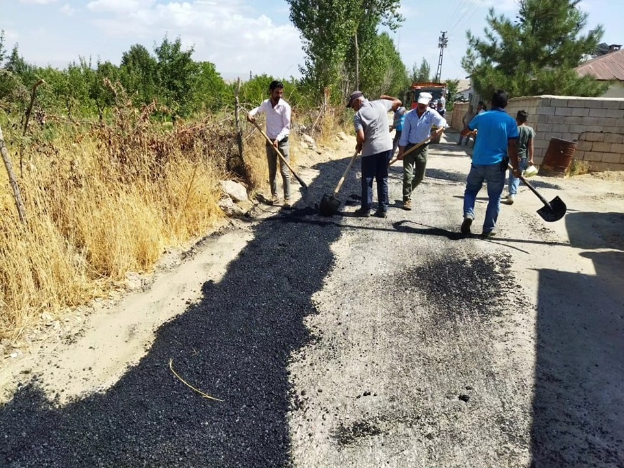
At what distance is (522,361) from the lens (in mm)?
2570

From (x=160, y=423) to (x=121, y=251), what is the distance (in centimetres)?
188

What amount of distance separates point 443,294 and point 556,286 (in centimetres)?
107

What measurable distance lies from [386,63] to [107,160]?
23.6 m

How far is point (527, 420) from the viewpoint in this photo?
6.96 ft

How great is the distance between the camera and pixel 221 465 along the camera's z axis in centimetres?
189

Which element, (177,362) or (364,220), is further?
(364,220)

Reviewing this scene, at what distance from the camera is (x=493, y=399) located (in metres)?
2.26

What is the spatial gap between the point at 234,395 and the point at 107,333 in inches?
49.3

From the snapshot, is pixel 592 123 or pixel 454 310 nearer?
pixel 454 310

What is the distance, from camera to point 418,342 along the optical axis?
2.78 metres

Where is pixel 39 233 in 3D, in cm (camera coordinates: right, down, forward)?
(-217, -1, 312)

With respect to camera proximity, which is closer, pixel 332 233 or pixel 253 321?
pixel 253 321

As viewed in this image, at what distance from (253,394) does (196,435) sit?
0.39 m

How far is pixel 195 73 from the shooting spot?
9922 millimetres

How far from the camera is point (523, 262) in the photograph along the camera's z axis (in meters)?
4.03

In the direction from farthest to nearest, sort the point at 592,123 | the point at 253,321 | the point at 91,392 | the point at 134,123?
the point at 592,123, the point at 134,123, the point at 253,321, the point at 91,392

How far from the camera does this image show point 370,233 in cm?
484

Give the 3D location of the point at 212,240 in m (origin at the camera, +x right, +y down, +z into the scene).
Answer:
(-1.18, 0.08, 4.61)

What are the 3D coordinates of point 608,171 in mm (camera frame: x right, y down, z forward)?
(6391, -1337, 8422)

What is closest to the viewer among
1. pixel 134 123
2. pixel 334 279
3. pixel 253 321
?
pixel 253 321

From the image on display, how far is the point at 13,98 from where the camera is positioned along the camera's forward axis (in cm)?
448

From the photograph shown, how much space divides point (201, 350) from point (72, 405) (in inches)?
30.7
